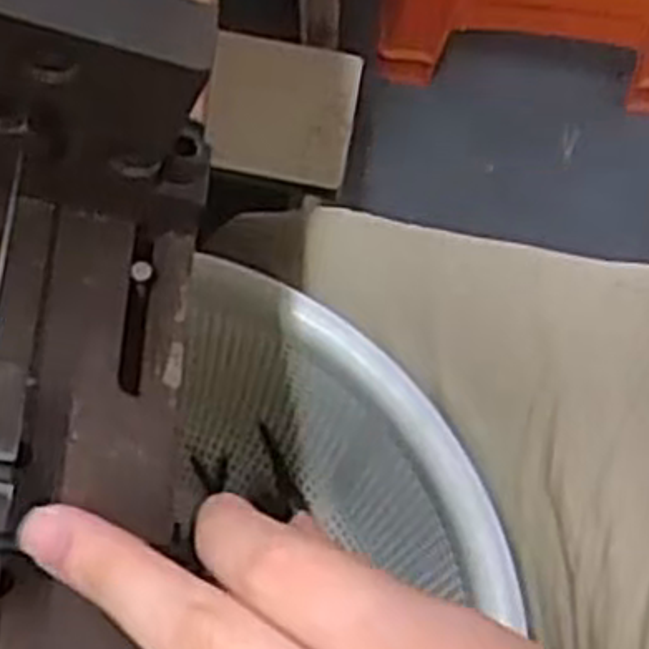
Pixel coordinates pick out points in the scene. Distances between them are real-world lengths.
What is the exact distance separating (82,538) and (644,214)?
1184 mm

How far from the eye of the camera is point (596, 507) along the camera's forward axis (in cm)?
48.0

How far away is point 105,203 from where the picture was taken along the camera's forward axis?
31.1 cm

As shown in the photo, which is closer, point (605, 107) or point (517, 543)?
point (517, 543)

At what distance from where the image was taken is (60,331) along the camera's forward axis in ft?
0.972

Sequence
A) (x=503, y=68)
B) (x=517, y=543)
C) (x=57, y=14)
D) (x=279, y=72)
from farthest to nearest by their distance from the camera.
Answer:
(x=503, y=68) → (x=279, y=72) → (x=517, y=543) → (x=57, y=14)

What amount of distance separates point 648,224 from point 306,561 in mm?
1201

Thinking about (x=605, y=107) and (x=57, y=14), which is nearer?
(x=57, y=14)

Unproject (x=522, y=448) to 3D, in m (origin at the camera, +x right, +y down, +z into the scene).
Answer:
(0.083, 0.053, 0.506)

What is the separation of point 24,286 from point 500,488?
0.893 ft

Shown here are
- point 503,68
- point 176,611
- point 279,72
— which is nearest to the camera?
point 176,611

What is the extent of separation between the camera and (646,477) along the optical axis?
476mm

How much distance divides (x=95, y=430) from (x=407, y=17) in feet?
3.307

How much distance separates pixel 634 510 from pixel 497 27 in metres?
0.859

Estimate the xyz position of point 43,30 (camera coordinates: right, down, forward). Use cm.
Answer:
(-6.0, -6.3, 24.8)

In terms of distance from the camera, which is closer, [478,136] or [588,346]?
[588,346]

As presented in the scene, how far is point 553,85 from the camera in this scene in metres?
1.326

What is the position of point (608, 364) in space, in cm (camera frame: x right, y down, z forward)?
(11.8, 1.7, 50.3)

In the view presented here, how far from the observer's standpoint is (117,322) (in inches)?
11.97

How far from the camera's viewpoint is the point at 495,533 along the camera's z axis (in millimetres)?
498

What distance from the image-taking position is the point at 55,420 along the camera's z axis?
0.285 metres

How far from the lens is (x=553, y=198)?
128.9 cm

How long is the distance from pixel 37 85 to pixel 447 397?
30.3cm
